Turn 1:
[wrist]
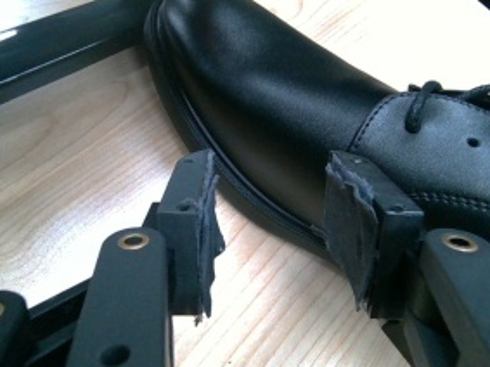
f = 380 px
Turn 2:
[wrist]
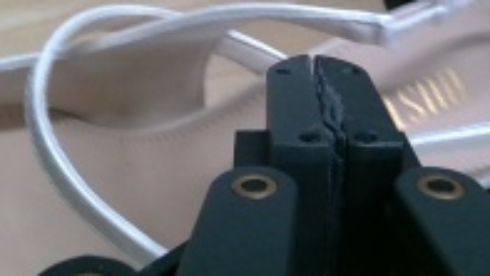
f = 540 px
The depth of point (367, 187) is 0.085m.
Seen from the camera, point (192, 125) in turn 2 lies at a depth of 0.181m.
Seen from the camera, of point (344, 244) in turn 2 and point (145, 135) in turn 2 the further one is point (145, 135) in turn 2.
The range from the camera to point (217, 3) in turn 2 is 0.201m.
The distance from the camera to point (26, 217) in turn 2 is 0.159m.
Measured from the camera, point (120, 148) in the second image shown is 0.177m away.
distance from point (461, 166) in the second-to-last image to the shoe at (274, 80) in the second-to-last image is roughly 0.084m
